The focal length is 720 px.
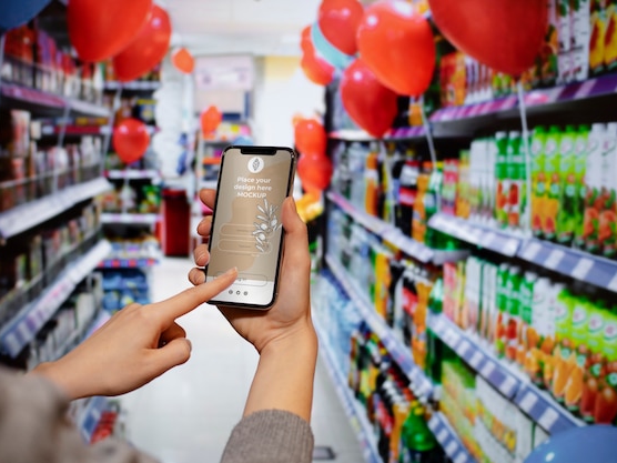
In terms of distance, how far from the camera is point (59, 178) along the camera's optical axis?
390cm

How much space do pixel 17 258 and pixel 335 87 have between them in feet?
12.1

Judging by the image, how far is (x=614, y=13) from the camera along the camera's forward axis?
175 cm

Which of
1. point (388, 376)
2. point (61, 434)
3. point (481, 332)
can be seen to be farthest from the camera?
point (388, 376)

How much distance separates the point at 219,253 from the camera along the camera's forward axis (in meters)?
1.12

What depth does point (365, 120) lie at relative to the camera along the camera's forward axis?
3694 mm

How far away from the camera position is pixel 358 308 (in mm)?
4247

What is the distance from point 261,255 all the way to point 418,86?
6.75 feet

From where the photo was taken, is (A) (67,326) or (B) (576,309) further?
(A) (67,326)

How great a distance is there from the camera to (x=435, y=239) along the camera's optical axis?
3031mm

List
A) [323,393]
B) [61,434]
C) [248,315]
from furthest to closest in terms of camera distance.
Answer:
[323,393] → [248,315] → [61,434]

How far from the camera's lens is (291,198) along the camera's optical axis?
1092 millimetres

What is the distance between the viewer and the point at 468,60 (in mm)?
2780

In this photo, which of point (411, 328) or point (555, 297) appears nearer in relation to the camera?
point (555, 297)

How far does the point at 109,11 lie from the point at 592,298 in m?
2.32

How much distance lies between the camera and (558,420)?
1.88 m

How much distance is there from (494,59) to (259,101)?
11480mm

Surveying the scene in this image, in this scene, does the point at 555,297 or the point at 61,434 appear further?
the point at 555,297

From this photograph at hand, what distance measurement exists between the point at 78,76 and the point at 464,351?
312 cm

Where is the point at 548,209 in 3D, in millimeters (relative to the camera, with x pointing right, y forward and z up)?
(678, 2056, 63)

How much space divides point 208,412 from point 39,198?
6.60ft

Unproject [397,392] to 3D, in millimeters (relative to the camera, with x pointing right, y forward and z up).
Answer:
(430, 3497, -775)

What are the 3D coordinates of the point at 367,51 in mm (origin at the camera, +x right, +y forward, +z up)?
(242, 2963, 734)
